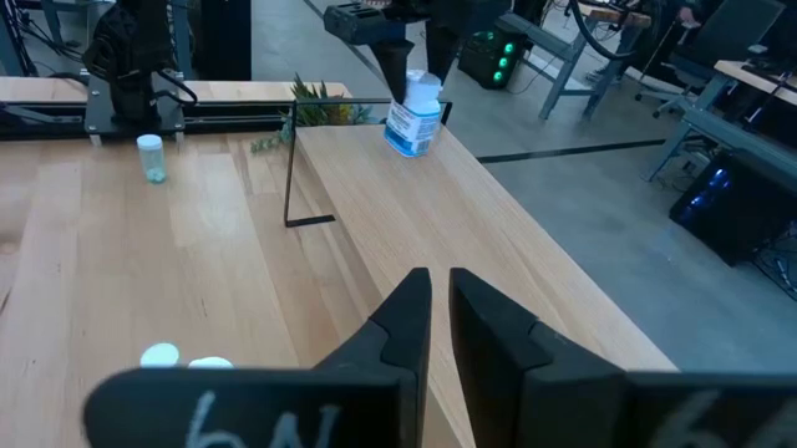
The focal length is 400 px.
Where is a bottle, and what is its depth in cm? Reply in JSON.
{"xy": [414, 117], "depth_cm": 43.2}
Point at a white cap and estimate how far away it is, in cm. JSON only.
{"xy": [151, 143], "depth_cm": 50.7}
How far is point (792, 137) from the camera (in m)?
2.392
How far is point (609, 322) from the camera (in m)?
0.325
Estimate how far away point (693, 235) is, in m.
2.498
